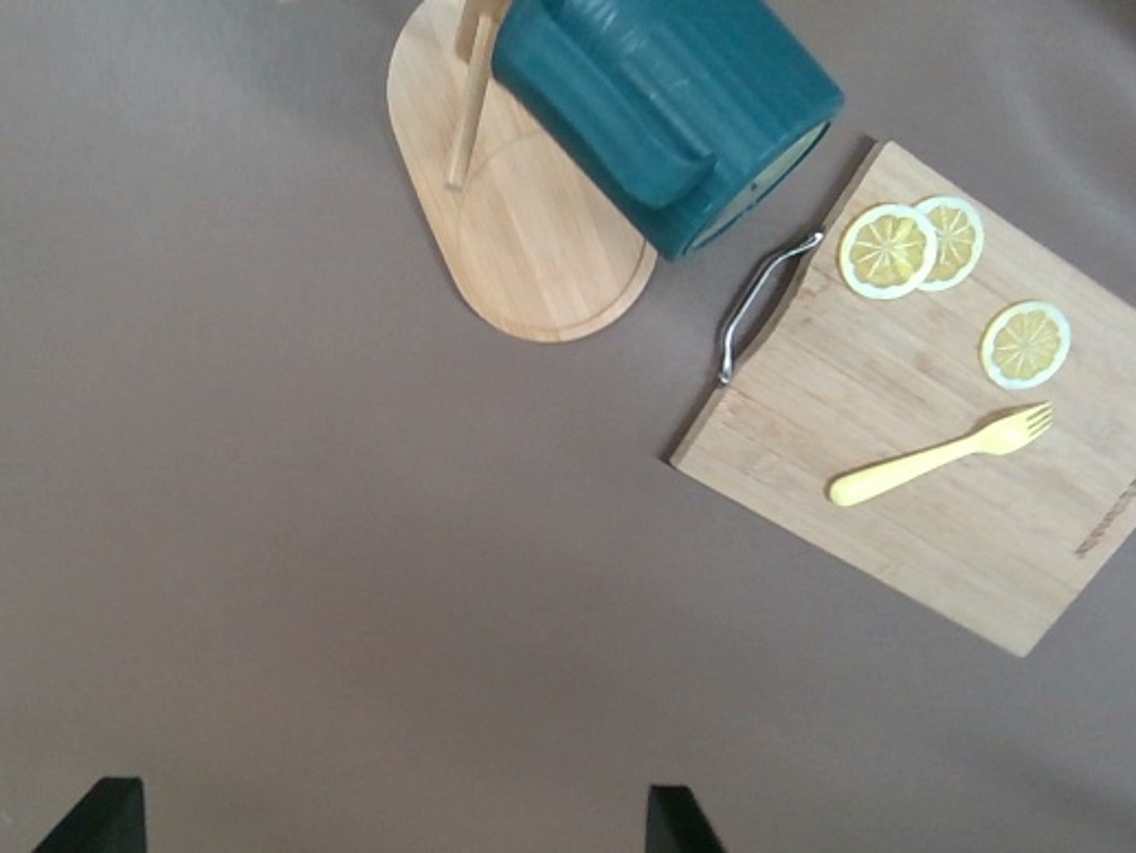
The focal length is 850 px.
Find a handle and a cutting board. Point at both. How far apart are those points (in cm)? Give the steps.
Handle: pixel (880, 478), depth: about 58.8 cm
Cutting board: pixel (851, 381), depth: about 56.9 cm
Gap across the image: about 7.0 cm
Depth gap = 58.8 - 56.9 = 1.9 cm
Straight-line distance = sqrt(gap across the image^2 + depth gap^2) = sqrt(7.0^2 + 1.9^2) = 7.3 cm
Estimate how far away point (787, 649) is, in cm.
64.7
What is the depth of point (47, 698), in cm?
62.5
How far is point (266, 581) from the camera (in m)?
0.60
